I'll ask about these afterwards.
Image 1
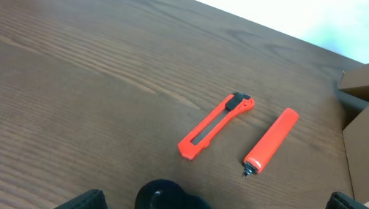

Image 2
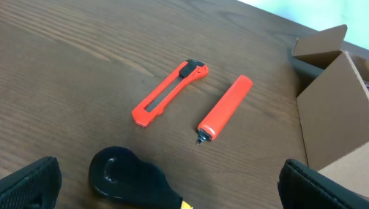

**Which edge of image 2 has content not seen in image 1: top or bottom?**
bottom

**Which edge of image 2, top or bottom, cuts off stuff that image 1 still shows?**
top

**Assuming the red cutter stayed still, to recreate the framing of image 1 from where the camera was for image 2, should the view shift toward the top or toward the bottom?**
toward the top

